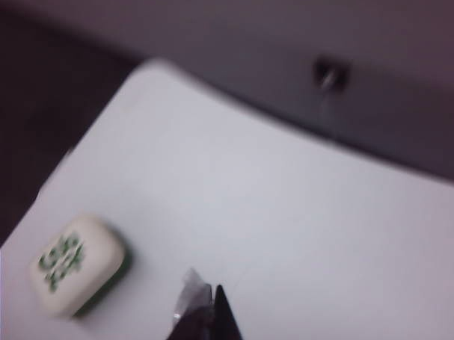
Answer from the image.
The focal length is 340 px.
### Are my finger tips less than 75 cm off from the mahjong at [75, 264]? Yes or no?
Yes

